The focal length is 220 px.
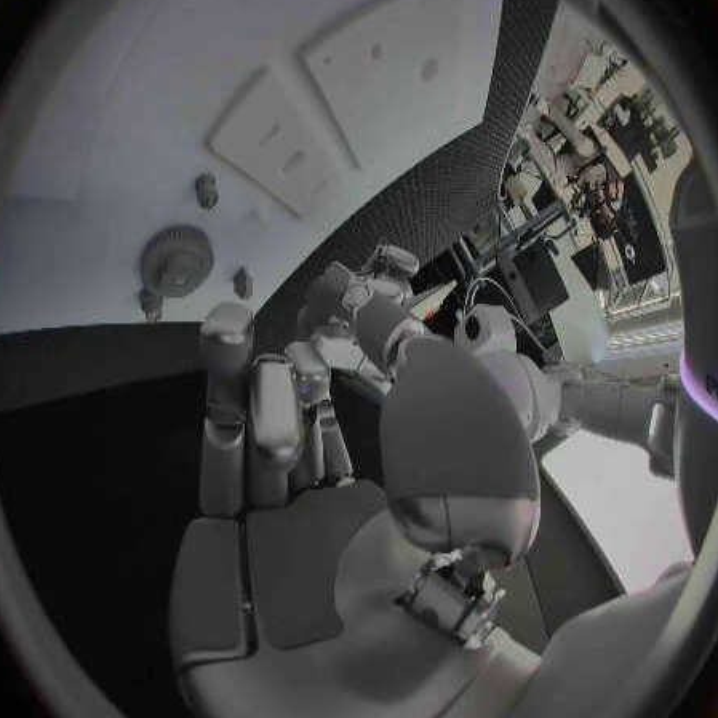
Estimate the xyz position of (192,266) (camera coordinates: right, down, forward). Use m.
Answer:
(-0.129, -0.058, 0.132)

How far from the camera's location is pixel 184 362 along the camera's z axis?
27.3 cm

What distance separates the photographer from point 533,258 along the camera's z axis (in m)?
0.89

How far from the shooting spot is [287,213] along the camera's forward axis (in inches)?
6.97

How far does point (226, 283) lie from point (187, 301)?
1.77 inches

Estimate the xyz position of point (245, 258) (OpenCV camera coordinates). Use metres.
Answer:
(-0.115, -0.082, 0.192)

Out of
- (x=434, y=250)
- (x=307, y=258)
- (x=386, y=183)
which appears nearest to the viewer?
(x=386, y=183)

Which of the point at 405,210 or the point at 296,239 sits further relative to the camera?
the point at 405,210

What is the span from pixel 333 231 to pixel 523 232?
1.18 meters

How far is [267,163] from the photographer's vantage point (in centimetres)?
11.6

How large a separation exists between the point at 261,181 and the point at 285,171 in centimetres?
1.9

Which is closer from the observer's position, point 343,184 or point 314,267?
point 343,184

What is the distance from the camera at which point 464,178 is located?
0.902 ft

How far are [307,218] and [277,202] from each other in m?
0.04

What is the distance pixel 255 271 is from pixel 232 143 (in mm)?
140

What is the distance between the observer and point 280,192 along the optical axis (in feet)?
0.47

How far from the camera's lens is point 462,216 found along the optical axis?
0.41 m

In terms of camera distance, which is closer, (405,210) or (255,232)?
(255,232)

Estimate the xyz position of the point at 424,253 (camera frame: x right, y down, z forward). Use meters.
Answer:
(0.167, -0.215, 0.510)

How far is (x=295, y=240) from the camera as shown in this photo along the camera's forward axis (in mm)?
218

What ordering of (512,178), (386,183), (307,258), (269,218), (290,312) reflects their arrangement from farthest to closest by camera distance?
(512,178) > (290,312) > (307,258) > (386,183) > (269,218)

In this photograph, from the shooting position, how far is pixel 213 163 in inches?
3.81

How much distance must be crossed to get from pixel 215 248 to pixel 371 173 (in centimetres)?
16.1
